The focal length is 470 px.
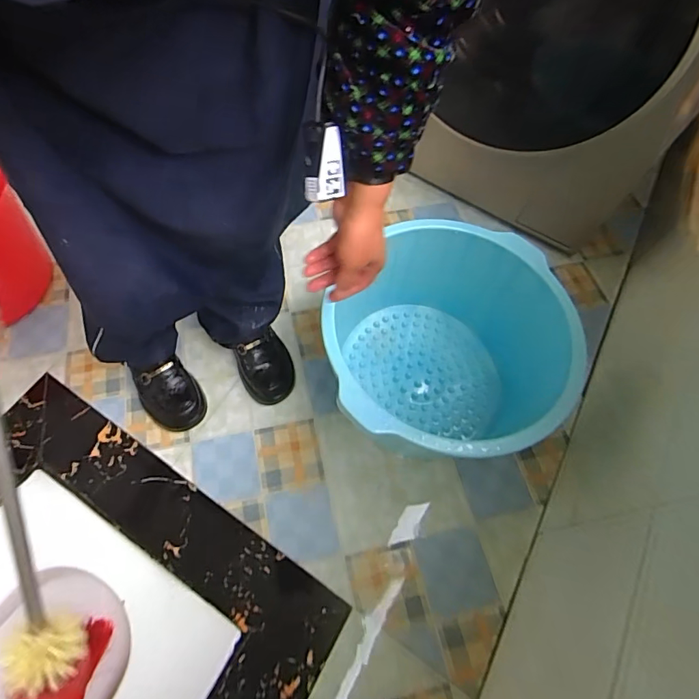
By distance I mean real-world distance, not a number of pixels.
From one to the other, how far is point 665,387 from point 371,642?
1.797 feet

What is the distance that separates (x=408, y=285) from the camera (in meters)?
0.893

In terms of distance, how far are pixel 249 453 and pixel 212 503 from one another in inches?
3.72

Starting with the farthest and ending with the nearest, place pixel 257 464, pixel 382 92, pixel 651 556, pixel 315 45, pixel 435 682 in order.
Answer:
pixel 257 464 > pixel 435 682 > pixel 651 556 > pixel 315 45 > pixel 382 92

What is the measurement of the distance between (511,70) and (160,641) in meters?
1.188

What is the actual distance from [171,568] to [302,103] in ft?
2.193

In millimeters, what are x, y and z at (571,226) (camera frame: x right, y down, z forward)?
(420, -244, 934)

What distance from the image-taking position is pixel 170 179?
0.467 metres

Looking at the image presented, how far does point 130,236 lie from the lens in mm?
465

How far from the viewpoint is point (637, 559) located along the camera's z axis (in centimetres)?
55.4

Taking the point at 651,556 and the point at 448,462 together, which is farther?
the point at 448,462

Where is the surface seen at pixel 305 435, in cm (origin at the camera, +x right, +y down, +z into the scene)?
(-8.0, 14.0, 82.8)

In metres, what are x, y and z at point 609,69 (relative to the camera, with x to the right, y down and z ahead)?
(0.444, -0.487, 0.807)

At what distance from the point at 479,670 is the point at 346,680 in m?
0.179

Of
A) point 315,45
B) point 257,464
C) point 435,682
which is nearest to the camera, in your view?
point 315,45

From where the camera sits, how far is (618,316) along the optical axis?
3.223ft

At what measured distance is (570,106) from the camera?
86.9 cm

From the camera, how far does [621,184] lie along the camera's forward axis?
34.02 inches

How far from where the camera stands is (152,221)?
0.488 meters

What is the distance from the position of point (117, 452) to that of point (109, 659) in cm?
29.3

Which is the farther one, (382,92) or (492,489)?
(492,489)

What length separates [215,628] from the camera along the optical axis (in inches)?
27.79
